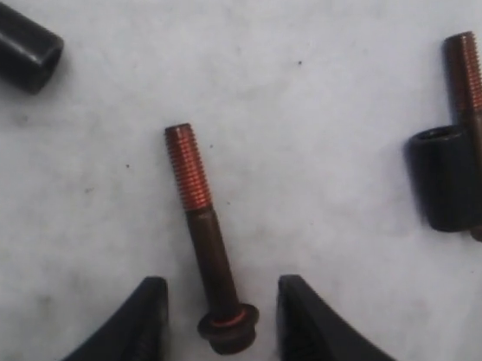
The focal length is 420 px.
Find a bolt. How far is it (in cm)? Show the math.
Position in the image: (209, 251)
Opposite edges: (198, 149), (234, 353)
Size in pixels = sqrt((234 - 198)^2 + (353 - 149)^2) = 207 px
True size ≈ 6.5 cm
Depth = focal length * true size / size in pixels = 420 * 6.5 / 207 = 13.2 cm
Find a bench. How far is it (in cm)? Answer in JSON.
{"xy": [335, 87], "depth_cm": 14.4}
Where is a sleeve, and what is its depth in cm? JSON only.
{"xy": [2, 39], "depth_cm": 10.7}
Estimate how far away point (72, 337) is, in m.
0.137
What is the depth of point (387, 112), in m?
0.150
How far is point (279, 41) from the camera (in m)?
0.138
